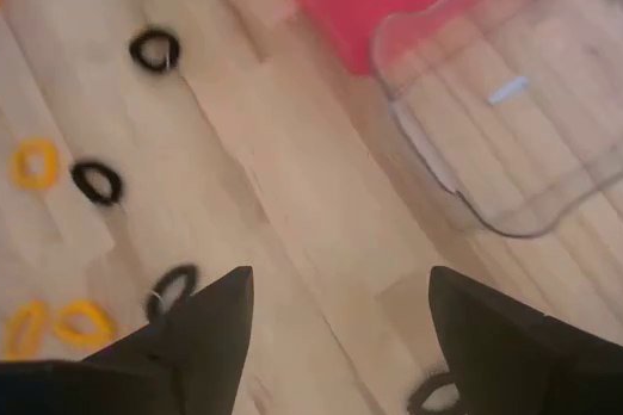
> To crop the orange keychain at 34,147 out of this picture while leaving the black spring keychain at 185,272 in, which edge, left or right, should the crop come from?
left
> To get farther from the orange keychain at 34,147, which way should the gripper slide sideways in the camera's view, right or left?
right
